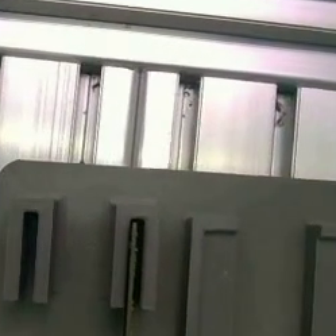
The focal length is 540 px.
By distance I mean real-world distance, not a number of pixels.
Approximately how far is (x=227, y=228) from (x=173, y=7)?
0.09 m

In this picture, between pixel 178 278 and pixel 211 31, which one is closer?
pixel 178 278

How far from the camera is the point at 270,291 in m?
0.21

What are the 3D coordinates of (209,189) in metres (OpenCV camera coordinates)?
(0.016, 0.008, 0.208)

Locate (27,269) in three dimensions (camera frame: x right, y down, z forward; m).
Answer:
(-0.050, 0.036, 0.184)

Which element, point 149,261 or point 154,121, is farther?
point 154,121

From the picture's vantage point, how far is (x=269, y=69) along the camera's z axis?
225mm

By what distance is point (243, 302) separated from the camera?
206 mm

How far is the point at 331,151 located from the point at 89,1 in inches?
4.50

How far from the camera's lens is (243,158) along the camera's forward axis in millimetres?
219

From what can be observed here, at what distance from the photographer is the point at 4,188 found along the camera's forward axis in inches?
7.77

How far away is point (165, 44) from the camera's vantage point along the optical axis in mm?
220

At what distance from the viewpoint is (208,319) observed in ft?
0.64

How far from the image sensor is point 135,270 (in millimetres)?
195

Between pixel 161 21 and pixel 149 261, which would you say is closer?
pixel 149 261

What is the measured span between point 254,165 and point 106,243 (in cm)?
6.7

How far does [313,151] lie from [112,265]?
9.4 cm

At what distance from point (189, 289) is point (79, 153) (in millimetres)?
68

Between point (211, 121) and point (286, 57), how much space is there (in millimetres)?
41

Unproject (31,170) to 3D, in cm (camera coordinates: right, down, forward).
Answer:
(-5.2, 0.1, 19.9)

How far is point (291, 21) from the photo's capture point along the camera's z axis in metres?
0.23
